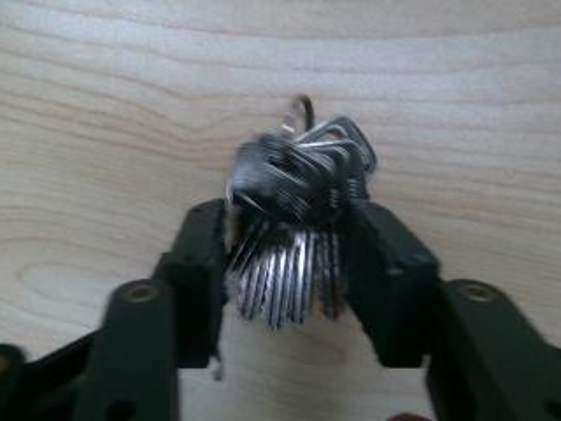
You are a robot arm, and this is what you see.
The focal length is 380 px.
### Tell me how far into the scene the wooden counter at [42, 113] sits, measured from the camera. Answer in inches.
4.2 inches

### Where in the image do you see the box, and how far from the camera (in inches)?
I can't see the box here.

